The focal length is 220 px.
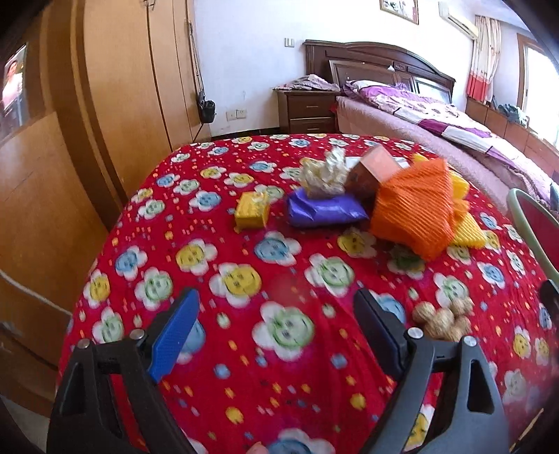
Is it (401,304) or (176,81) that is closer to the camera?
(401,304)

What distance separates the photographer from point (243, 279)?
16.0cm

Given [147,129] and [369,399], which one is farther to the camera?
[147,129]

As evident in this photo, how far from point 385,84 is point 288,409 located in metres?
2.179

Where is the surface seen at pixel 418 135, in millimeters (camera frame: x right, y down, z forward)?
(696, -471, 813)

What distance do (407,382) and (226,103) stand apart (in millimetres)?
1992

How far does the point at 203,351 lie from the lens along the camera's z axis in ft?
0.391

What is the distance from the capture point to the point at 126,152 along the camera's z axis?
379 mm

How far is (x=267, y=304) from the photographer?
0.144 metres

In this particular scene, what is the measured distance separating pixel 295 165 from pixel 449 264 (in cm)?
23.5

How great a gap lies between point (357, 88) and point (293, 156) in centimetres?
152.7

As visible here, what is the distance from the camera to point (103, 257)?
177 mm

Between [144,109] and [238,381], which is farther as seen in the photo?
[144,109]

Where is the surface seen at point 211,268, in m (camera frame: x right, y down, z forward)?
(-0.054, 0.031, 0.171)

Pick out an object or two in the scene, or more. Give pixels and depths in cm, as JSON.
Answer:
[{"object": "cloth", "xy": [245, 349], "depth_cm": 12.1}, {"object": "red tabletop", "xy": [245, 384], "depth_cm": 10.4}, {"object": "peanuts", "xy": [442, 320], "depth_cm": 10.7}]

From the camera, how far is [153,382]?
0.157ft

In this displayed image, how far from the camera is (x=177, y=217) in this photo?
8.78 inches

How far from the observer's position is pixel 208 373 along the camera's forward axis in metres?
0.109
